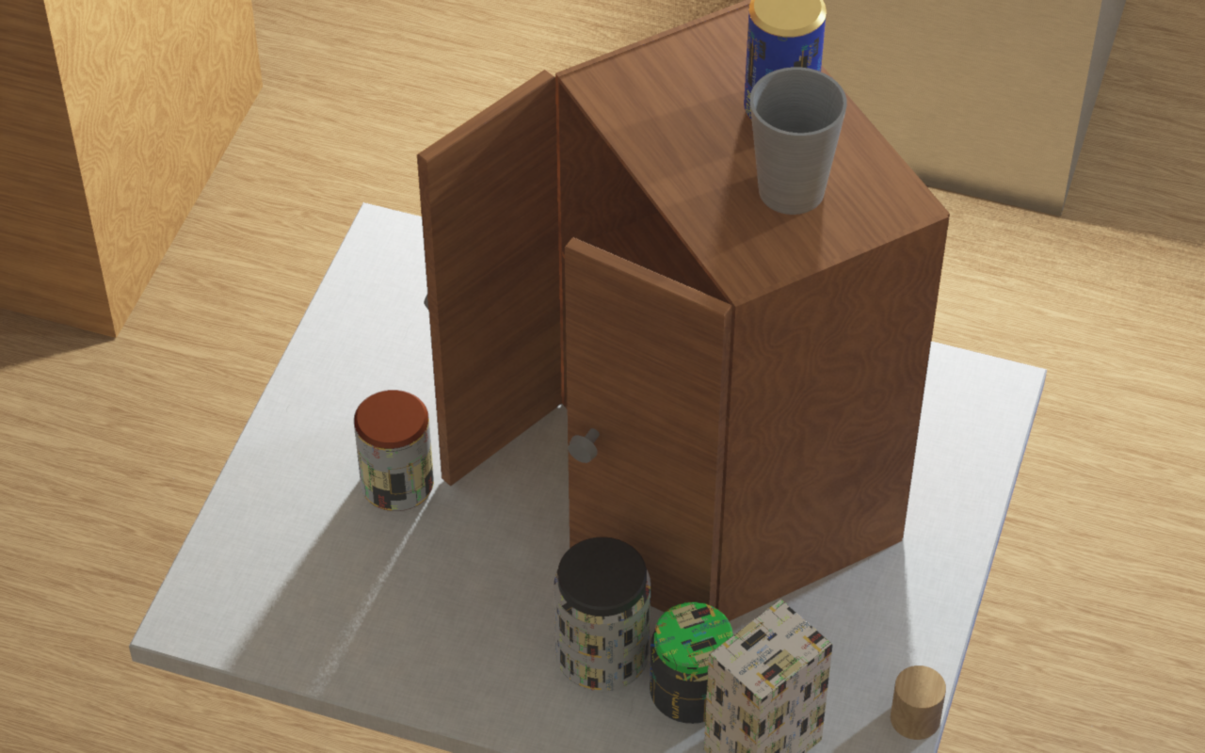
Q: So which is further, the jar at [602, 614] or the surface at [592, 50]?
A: the surface at [592, 50]
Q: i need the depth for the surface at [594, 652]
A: 2.52 m
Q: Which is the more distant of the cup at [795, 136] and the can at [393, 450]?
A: the can
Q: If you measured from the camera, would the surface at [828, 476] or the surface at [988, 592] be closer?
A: the surface at [828, 476]
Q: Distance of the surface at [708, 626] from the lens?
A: 2.51 m
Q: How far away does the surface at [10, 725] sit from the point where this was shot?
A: 3.29 m
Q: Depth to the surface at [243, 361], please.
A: 3.65 m
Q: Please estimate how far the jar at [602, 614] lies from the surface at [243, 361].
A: 1.29 m
